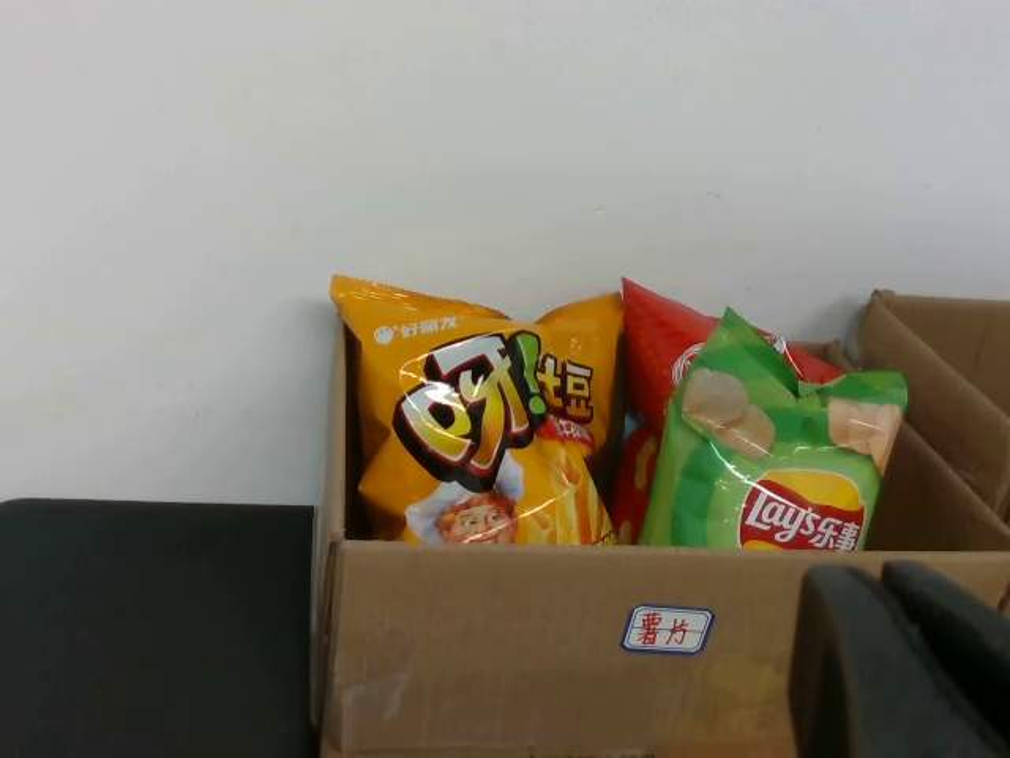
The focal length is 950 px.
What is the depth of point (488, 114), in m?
0.529
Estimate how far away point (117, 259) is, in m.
0.554
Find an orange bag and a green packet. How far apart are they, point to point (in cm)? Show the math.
Orange bag: pixel (485, 409), depth ≈ 50.8 cm
Green packet: pixel (774, 458), depth ≈ 46.2 cm
Offset in the image plane ≈ 14.2 cm
Depth offset = 50.8 - 46.2 = 4.6 cm
Total distance = sqrt(offset in the image plane^2 + depth offset^2) = sqrt(14.2^2 + 4.6^2) = 14.9 cm
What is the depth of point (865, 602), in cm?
9.9
